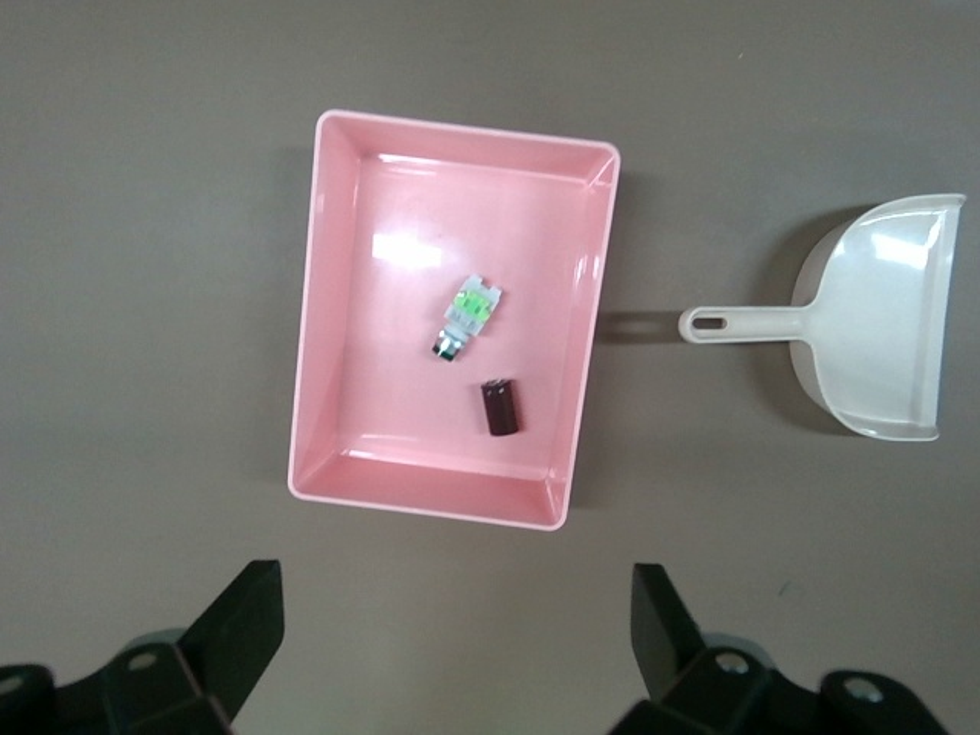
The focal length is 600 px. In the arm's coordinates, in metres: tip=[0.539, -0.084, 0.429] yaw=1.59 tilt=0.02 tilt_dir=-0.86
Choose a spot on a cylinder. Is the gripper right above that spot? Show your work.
Cylinder: pixel (499, 406)
Going straight down, the gripper lands at: (492, 394)
Error right in the picture ~ 0.007 m
Error up in the picture ~ -0.011 m
Picture right, in the arm's axes = (cos(yaw), sin(yaw)) = (cos(1.59), sin(1.59)) = (-0.019, 1.000)
Picture up, in the arm's axes = (-sin(yaw), cos(yaw)) = (-1.000, -0.019)
Move = error right * picture right + error up * picture up = 0.007 * (-0.019, 1.000) + (-0.011) * (-1.000, -0.019) = (0.011, 0.007) m
Target = tip + move = (0.539, -0.084) + (0.011, 0.007) = (0.550, -0.077) m
Distance to move = sqrt(0.011**2 + 0.007**2) = 0.013 m
Lined up (within 0.02 m)? 0.013 < 0.02, so yes
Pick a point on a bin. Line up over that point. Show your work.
Bin: pixel (395, 415)
Going straight down, the gripper lands at: (492, 394)
Error right in the picture ~ -0.098 m
Error up in the picture ~ -0.022 m
Picture right, in the arm's axes = (cos(yaw), sin(yaw)) = (cos(1.59), sin(1.59)) = (-0.019, 1.000)
Picture up, in the arm's axes = (-sin(yaw), cos(yaw)) = (-1.000, -0.019)
Move = error right * picture right + error up * picture up = -0.098 * (-0.019, 1.000) + (-0.022) * (-1.000, -0.019) = (0.024, -0.098) m
Target = tip + move = (0.539, -0.084) + (0.024, -0.098) = (0.563, -0.182) m
Distance to move = sqrt(0.024**2 + (-0.098)**2) = 0.101 m
Already lined up (within 0.02 m)? 0.101 >= 0.02, so no
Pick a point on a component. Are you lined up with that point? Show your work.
Component: pixel (464, 319)
Going straight down, the gripper lands at: (492, 394)
Error right in the picture ~ -0.025 m
Error up in the picture ~ 0.073 m
Picture right, in the arm's axes = (cos(yaw), sin(yaw)) = (cos(1.59), sin(1.59)) = (-0.019, 1.000)
Picture up, in the arm's axes = (-sin(yaw), cos(yaw)) = (-1.000, -0.019)
Move = error right * picture right + error up * picture up = -0.025 * (-0.019, 1.000) + 0.073 * (-1.000, -0.019) = (-0.073, -0.026) m
Target = tip + move = (0.539, -0.084) + (-0.073, -0.026) = (0.466, -0.110) m
Distance to move = sqrt((-0.073)**2 + (-0.026)**2) = 0.077 m
Lined up (within 0.02 m)? 0.077 >= 0.02, so no
